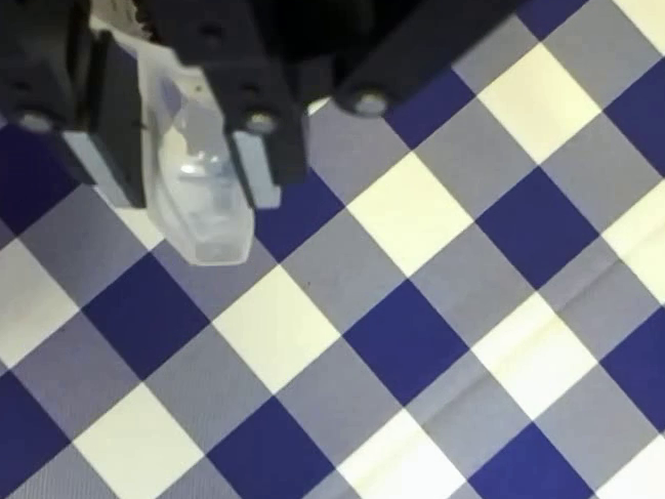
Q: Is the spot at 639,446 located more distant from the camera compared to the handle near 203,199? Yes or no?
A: yes
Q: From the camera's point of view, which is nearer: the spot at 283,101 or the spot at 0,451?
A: the spot at 283,101
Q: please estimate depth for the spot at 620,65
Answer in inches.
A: approx. 13.9 inches
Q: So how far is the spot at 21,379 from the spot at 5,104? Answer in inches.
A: approx. 9.4 inches
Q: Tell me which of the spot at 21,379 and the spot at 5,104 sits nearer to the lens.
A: the spot at 5,104
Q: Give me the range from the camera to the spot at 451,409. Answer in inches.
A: approx. 13.4 inches
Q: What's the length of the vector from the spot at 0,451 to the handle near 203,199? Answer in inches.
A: approx. 8.7 inches
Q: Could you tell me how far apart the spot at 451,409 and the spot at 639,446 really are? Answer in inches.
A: approx. 3.5 inches
